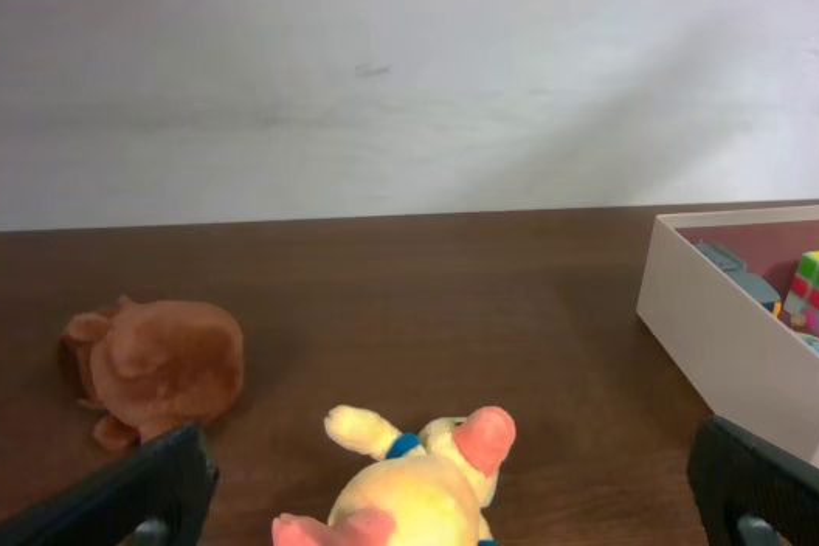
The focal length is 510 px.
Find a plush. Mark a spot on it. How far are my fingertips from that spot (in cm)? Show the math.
Where the fingertips would meet: pixel (451, 445), depth ≈ 9.5 cm
Plush: pixel (155, 351), depth ≈ 28.8 cm
Forward = object depth - fingertip depth = 28.8 - 9.5 = 19.3 cm
Right of the fingertips ≈ -17.3 cm
Down from the fingertips ≈ 1.5 cm
Distance = √(forward² + right² + down²) = √(19.3² + (-17.3)² + 1.5²) = 26.0 cm
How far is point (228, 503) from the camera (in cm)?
27.5
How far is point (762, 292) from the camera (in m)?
0.338
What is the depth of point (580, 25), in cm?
52.5
